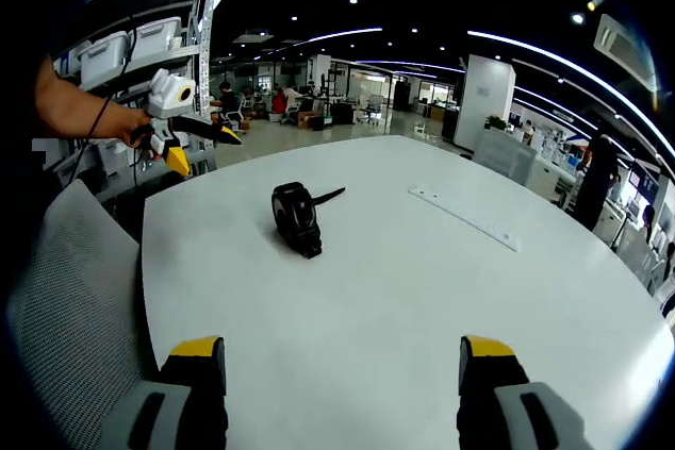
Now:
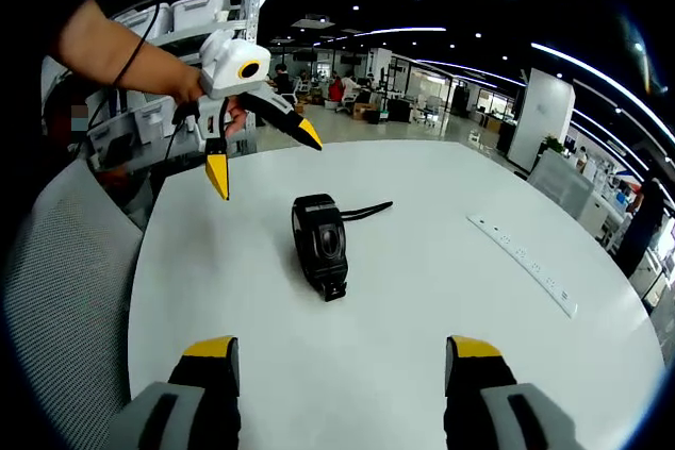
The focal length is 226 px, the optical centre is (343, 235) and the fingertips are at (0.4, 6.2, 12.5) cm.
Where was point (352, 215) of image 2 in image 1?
[315, 201]
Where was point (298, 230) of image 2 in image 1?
[280, 209]
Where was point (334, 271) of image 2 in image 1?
[311, 234]
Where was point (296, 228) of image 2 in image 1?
[277, 208]
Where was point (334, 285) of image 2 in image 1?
[312, 245]
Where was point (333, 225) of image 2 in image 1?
[306, 200]
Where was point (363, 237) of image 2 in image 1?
[327, 217]
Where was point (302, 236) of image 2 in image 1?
[284, 213]
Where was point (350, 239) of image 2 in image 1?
[319, 214]
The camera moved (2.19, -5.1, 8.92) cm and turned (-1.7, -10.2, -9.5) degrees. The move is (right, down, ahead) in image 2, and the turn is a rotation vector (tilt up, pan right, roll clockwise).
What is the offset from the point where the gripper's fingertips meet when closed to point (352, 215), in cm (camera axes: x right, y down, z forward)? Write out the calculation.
Same point in image 1: (315, 201)
Lens distortion: small
Without the rotation = (315, 201) rotated by (1.7, 10.2, 9.5) degrees = (362, 193)
Shift in y = 193 − 215 = -22 px
Pixels from centre = 193 − 235 = -42 px
Depth = (focal length × move down − pixels from centre × move ahead) ÷ shift = (226 × (-5.1) − (-42) × 8.92) ÷ (-22) = (-1152.6 − (-374.64)) ÷ (-22) = -777.96 ÷ (-22) = 35.4 cm
Right of the camera = (x − centre x) × depth ÷ focal length = (352 − 343) × 35.4 ÷ 226 = 1.4 cm
Down from the camera = (y − centre y) × depth ÷ focal length = (215 − 235) × 35.4 ÷ 226 = -3.1 cm
From the fingertips = (right, down, depth) − fingertips = (1.4, -3.1, 35.4) − (0.4, 6.2, 12.5) = (1.0, -9.3, 22.9) cm
Would closing now pinch that exact spot? no
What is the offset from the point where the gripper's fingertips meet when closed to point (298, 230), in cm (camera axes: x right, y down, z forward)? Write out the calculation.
Same point in image 1: (280, 209)
Lens distortion: small
Without the rotation = (280, 209) rotated by (1.7, 10.2, 9.5) degrees = (327, 197)
Shift in y = 197 − 230 = -33 px
Pixels from centre = 197 − 235 = -38 px
Depth = (focal length × move down − pixels from centre × move ahead) ÷ shift = (226 × (-5.1) − (-38) × 8.92) ÷ (-33) = (-1152.6 − (-338.96)) ÷ (-33) = -813.64 ÷ (-33) = 24.7 cm
Right of the camera = (x − centre x) × depth ÷ focal length = (298 − 343) × 24.7 ÷ 226 = -4.9 cm
Down from the camera = (y − centre y) × depth ÷ focal length = (230 − 235) × 24.7 ÷ 226 = -0.5 cm
From the fingertips = (right, down, depth) − fingertips = (-4.9, -0.5, 24.7) − (0.4, 6.2, 12.5) = (-5.3, -6.7, 12.2) cm
Would closing now pinch that exact spot? no
